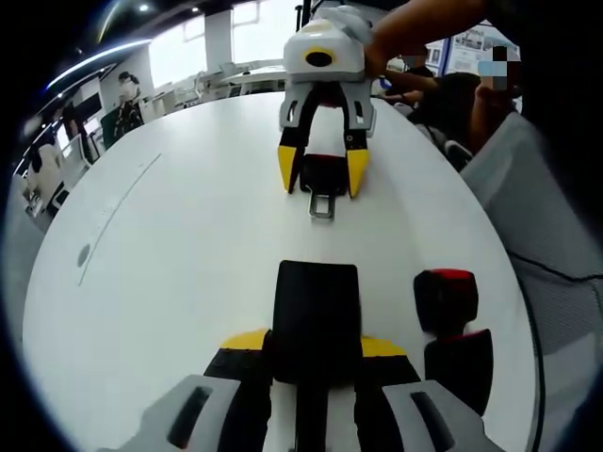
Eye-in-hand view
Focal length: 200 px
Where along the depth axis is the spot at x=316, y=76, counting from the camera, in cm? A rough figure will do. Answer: 15 centimeters.
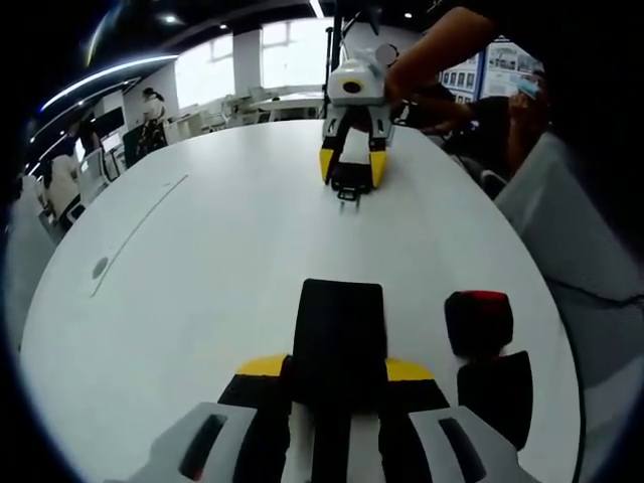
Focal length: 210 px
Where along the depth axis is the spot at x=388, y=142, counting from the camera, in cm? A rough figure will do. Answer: 25 centimeters.
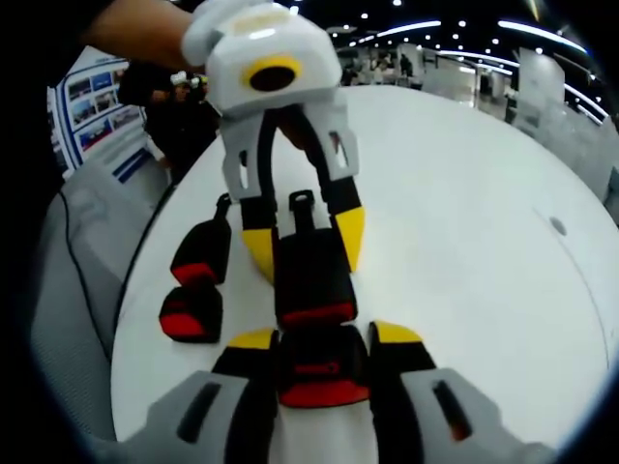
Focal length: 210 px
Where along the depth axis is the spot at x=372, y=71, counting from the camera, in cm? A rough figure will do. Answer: 364 centimeters.
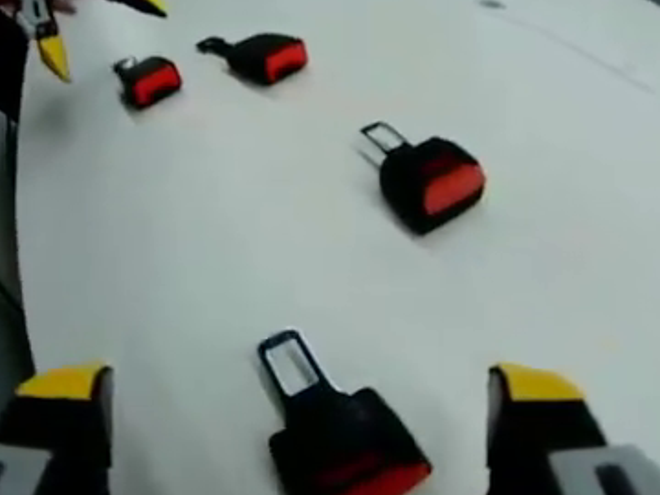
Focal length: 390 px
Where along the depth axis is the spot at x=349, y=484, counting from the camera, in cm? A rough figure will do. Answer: 12 centimeters.
